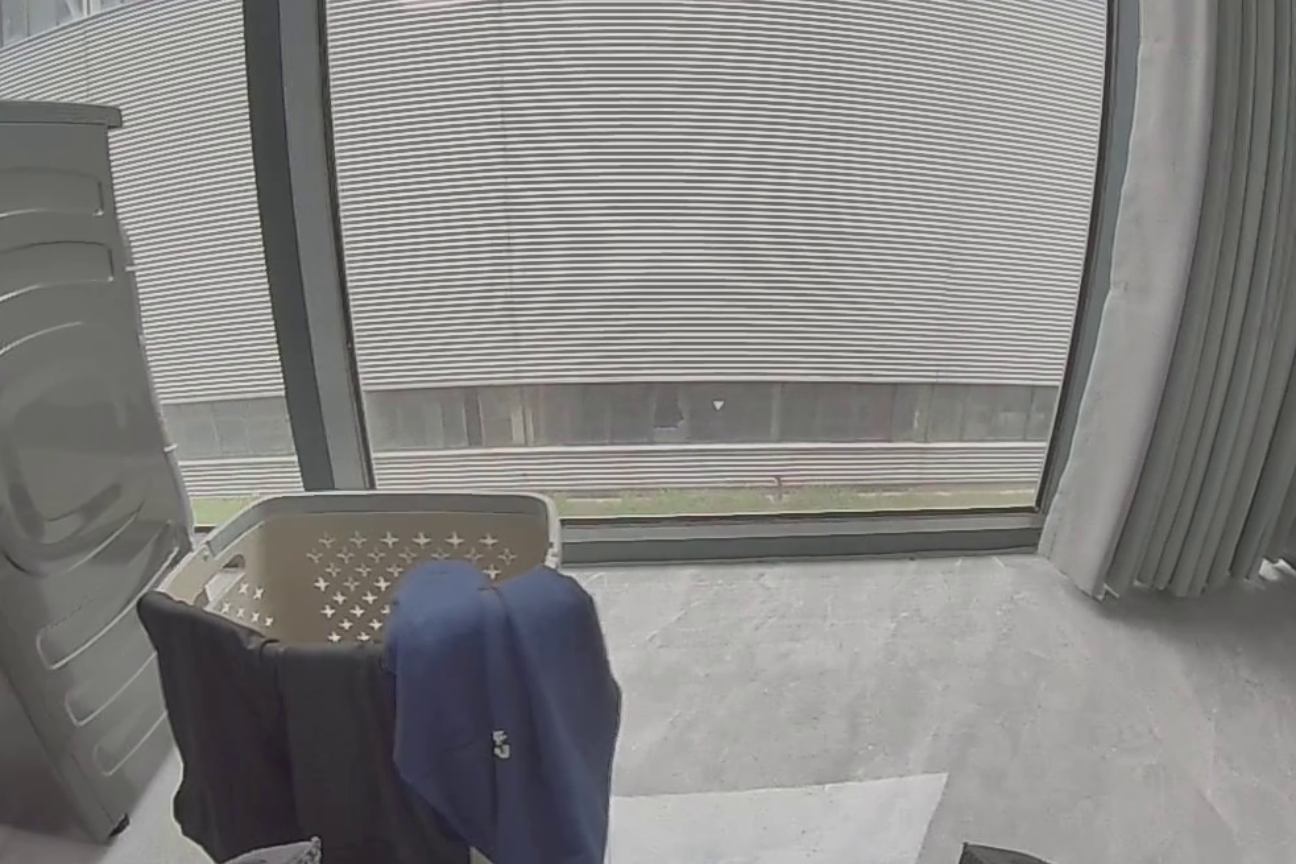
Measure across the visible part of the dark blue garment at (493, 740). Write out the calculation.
True size ≈ 18.3 cm
Opposite edges: (395, 731), (613, 752)
Size in the image = √((613 − 395)² + (752 − 731)²) = 219 px
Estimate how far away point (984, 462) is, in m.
1.35
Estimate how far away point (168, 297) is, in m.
1.12
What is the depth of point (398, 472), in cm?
131.7
